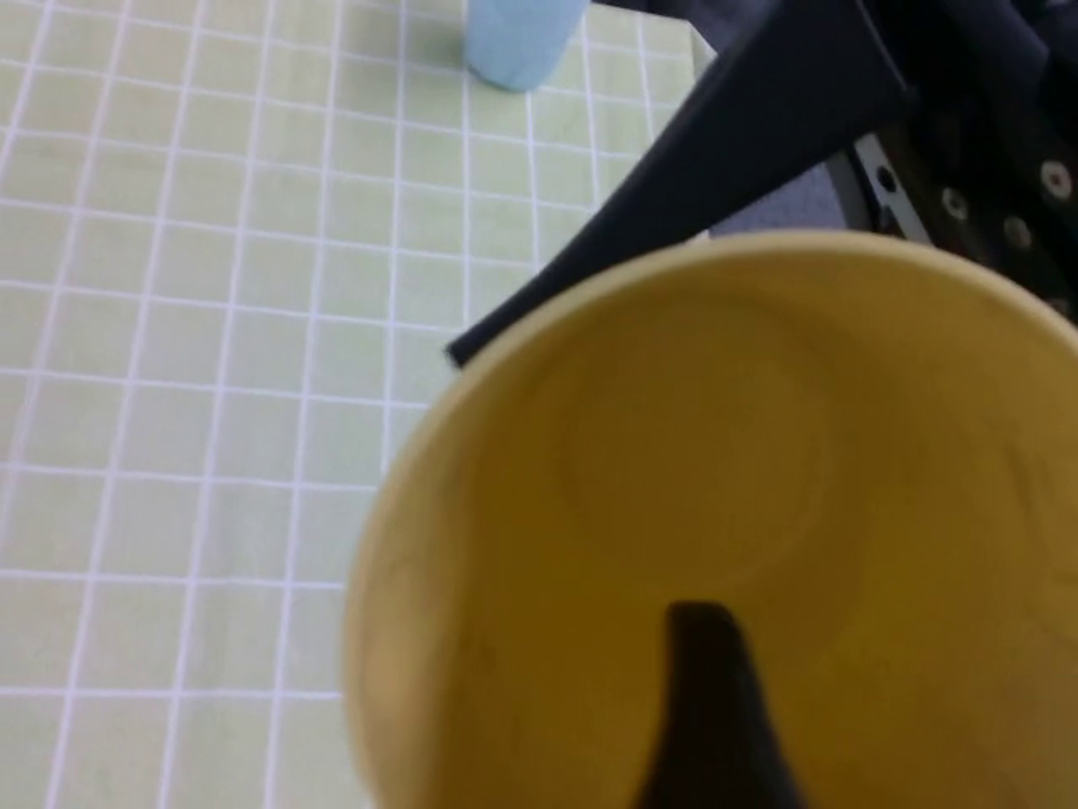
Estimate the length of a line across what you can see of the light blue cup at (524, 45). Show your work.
True size: about 6.8 cm
Endpoints: (465, 45), (565, 45)
Size in pixels = 565 - 465 = 100 px
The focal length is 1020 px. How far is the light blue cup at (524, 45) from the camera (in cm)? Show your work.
Distance = focal length * true size / size in pixels = 1020 * 6.8 / 100 = 69.4 cm
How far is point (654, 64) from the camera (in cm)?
75.8
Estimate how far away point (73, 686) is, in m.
0.433
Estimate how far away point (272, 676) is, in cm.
45.4
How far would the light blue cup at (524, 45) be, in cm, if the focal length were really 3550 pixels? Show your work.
Distance = focal length * true size / size in pixels = 3550 * 6.8 / 100 = 241.4 cm
